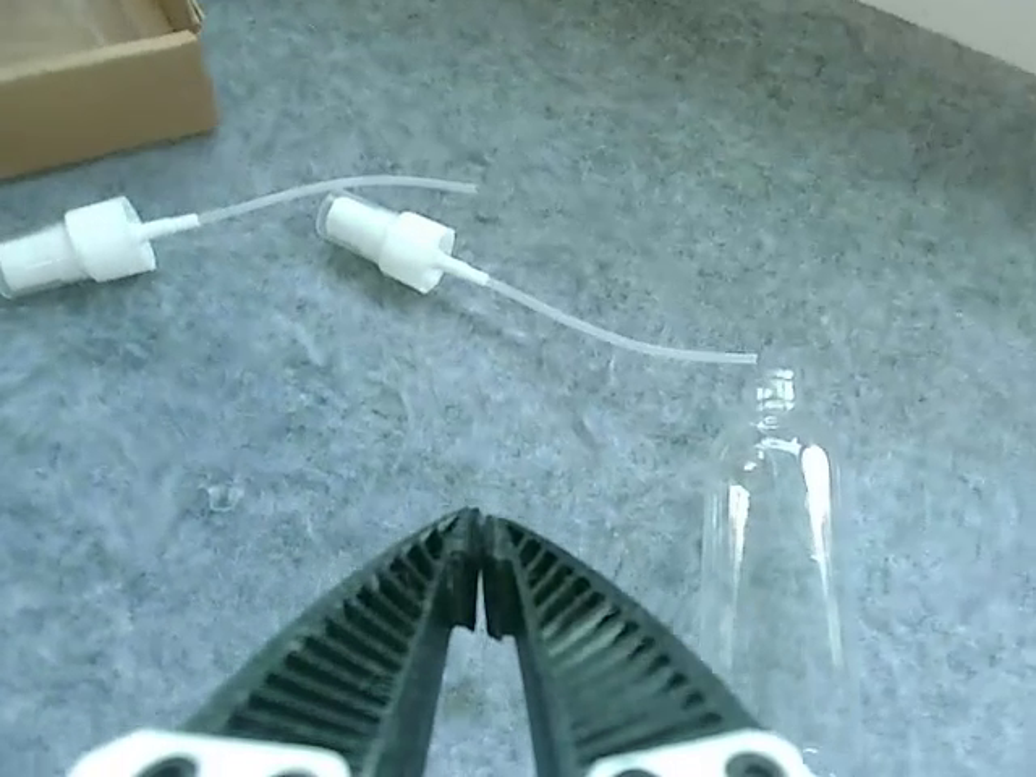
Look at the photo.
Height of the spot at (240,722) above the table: 13 cm
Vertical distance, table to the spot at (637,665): 13 cm
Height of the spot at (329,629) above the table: 12 cm
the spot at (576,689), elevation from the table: 13 cm
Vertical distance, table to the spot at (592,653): 12 cm
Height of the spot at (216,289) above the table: 0 cm
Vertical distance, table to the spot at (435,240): 2 cm
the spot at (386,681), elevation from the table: 12 cm
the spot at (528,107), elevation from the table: 0 cm
